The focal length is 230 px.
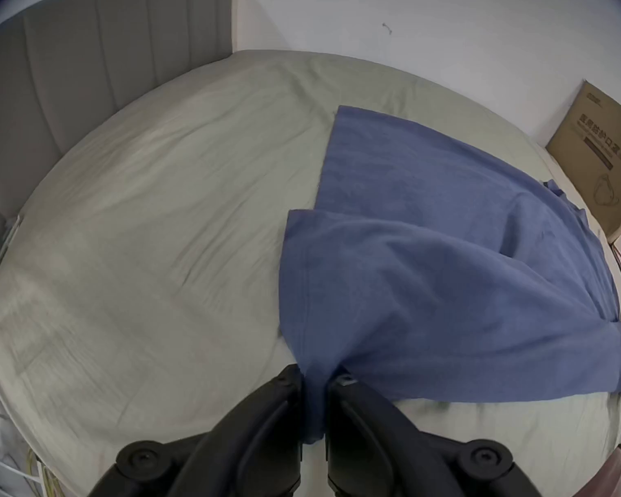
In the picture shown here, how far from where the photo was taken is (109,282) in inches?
4.97

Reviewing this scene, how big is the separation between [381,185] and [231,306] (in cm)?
16.9

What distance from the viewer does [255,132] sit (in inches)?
9.62

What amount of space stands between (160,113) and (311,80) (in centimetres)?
28.9

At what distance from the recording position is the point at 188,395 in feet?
0.313

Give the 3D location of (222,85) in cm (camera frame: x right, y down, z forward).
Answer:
(-17.1, -32.4, 36.5)

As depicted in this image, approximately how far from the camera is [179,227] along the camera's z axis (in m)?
0.159

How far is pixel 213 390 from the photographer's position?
99 mm

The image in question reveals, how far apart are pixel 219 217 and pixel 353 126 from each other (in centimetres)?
20.8

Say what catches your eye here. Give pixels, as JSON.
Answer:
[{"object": "shirt", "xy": [429, 288]}]

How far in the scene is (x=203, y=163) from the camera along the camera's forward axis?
206 millimetres

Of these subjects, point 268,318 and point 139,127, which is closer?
point 268,318

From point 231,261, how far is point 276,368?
0.240 feet

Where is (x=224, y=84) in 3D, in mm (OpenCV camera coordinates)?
(-165, -324, 365)

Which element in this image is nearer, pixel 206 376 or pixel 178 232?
pixel 206 376

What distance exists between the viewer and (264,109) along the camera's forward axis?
0.942 feet

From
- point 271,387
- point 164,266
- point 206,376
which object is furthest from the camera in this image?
point 164,266

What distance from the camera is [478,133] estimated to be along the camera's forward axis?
385 millimetres
